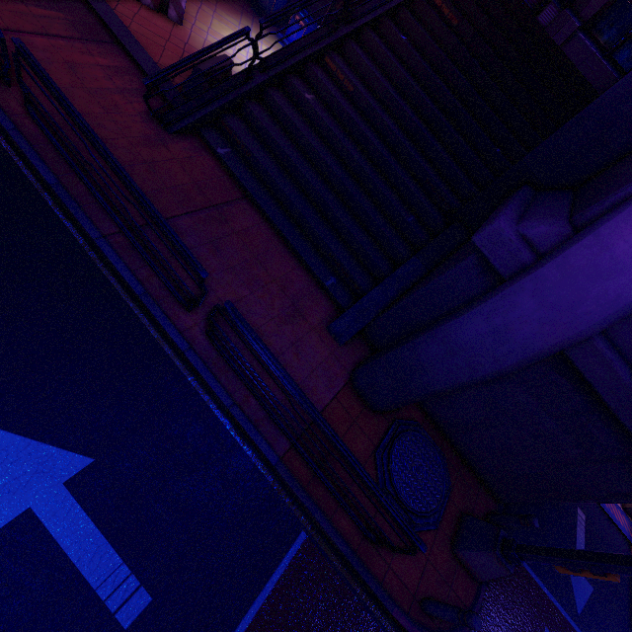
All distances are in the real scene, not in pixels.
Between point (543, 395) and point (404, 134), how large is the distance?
7.44m

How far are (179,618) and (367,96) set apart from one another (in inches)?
451

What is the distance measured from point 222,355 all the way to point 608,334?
6294 millimetres

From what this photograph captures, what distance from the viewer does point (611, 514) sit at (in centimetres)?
1045

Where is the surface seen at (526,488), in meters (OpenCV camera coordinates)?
(4.74, 3.87, 7.11)

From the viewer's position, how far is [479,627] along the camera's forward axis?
486 cm

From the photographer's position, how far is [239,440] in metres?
5.46

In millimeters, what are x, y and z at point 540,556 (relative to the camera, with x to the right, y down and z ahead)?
(3974, 4254, 5590)

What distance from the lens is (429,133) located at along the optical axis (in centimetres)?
888

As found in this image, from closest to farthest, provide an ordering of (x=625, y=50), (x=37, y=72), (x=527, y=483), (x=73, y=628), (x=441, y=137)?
1. (x=73, y=628)
2. (x=37, y=72)
3. (x=527, y=483)
4. (x=441, y=137)
5. (x=625, y=50)

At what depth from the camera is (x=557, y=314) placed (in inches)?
167

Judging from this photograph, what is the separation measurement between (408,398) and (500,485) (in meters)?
3.79

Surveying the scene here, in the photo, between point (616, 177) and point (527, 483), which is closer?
point (616, 177)

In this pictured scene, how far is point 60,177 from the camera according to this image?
18.6 feet

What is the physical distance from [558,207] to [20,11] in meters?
11.6

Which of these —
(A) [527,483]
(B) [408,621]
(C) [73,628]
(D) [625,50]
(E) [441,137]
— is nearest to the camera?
(C) [73,628]

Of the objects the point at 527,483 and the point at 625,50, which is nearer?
the point at 527,483

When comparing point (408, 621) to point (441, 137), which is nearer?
point (408, 621)

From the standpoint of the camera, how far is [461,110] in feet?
29.5

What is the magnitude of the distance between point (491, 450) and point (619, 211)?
17.7ft

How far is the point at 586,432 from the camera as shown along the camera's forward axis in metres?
5.75

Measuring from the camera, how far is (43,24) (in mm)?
6977

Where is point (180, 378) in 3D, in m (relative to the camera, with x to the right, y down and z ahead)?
(-2.32, 1.07, 5.40)
